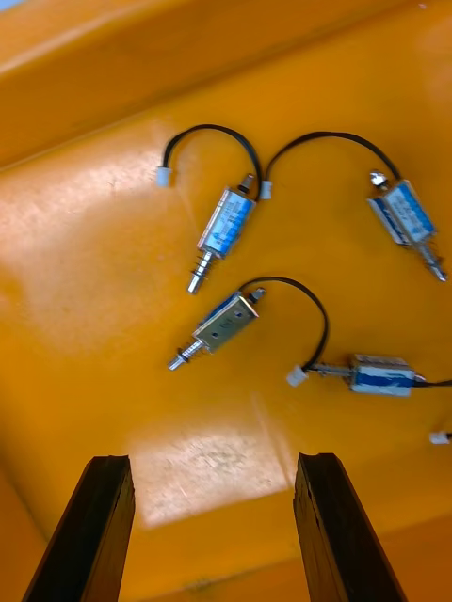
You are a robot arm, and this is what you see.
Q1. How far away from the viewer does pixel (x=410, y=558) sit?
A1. Roughly 21.0 cm

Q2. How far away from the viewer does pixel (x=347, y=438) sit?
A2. Roughly 20.8 cm

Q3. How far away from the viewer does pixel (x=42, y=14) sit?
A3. Roughly 10.1 cm

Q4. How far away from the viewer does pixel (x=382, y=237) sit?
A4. Roughly 18.1 cm

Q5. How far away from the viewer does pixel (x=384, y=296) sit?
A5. Roughly 18.8 cm

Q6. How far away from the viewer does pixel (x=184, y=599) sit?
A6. Roughly 23.2 cm

